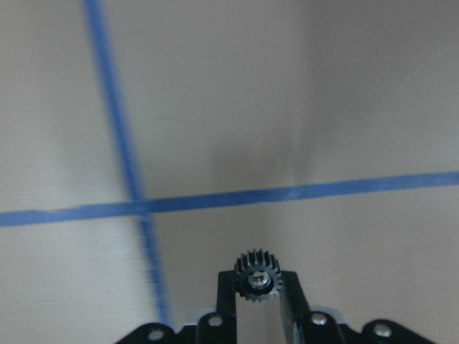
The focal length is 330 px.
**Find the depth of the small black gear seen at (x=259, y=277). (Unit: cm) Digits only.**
15.3

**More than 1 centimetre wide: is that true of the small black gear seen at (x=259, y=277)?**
Yes

